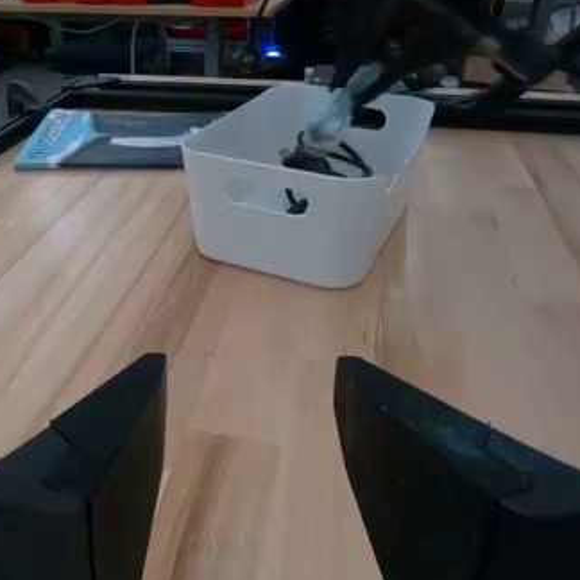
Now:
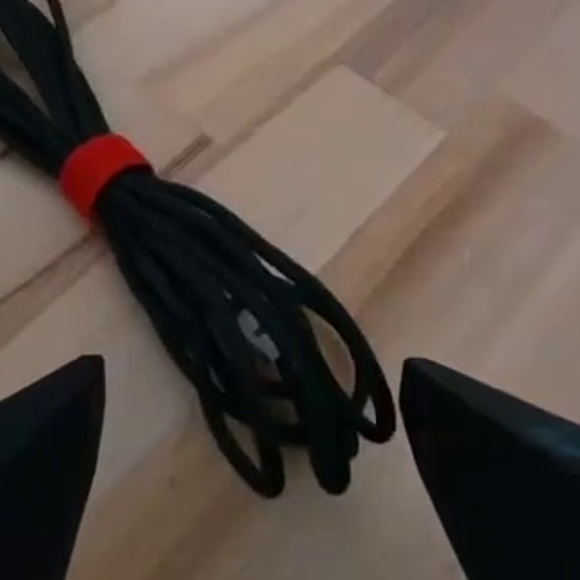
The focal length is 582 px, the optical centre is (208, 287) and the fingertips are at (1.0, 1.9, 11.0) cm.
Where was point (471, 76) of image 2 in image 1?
[171, 425]
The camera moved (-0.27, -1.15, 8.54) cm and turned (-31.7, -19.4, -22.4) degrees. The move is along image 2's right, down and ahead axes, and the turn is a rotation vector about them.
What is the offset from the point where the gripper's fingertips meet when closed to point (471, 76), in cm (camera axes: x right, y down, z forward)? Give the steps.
In image 1: (171, 425)
Lens distortion: small
Without the rotation = (171, 425) rotated by (31.7, 19.4, 22.4) degrees = (387, 114)
Parallax in x = 387 − 471 = -84 px
Pixels from centre = 387 − 208 = 179 px
Depth = (focal length × move right − pixels from centre × move ahead) ÷ parallax = (582 × (-0.27) − 179 × 8.54) ÷ (-84) = (-157.14 − 1528.66) ÷ (-84) = -1685.8 ÷ (-84) = 20.1 cm
Right of the camera ≈ 9.2 cm
Down from the camera ≈ -7.4 cm
From the fingertips = (right, down, depth) − fingertips = (9.2, -7.4, 20.1) − (1.0, 1.9, 11.0) = (8.2, -9.3, 9.1) cm
Between the fingers? no
